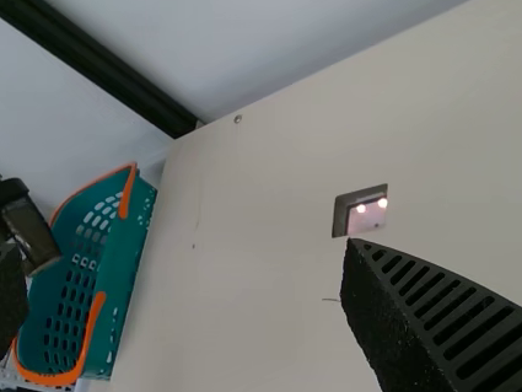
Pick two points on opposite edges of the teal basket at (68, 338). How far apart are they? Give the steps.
True span ≈ 38.7 cm
Edge pixels: (54, 386), (118, 169)
Span in pixels = √((118 - 54)² + (386 - 169)²) = 226 px
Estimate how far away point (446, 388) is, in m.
0.070
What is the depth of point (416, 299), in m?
0.088
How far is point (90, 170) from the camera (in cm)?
111.3
